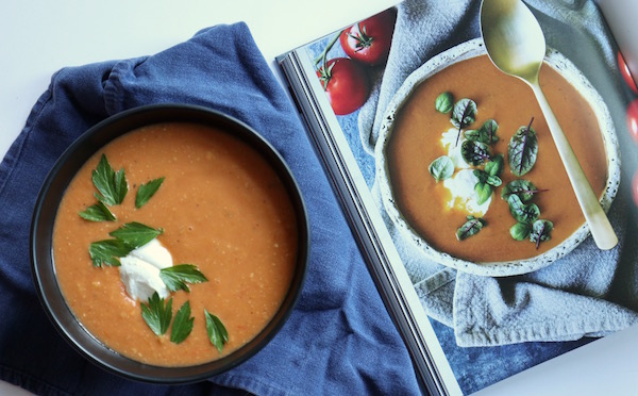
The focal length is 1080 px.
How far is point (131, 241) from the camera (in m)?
0.64
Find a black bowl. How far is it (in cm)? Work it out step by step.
Position in the image: (49, 219)
Edge pixels: (119, 373), (179, 104)
Size in pixels = sqrt((179 - 119)**2 + (373 - 104)**2) = 276 px
Physical size ~ 16.3 cm
Depth = focal length * physical size / size in pixels = 1080 * 16.3 / 276 = 63.8 cm
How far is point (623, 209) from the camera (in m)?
0.73
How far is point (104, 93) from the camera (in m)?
0.69
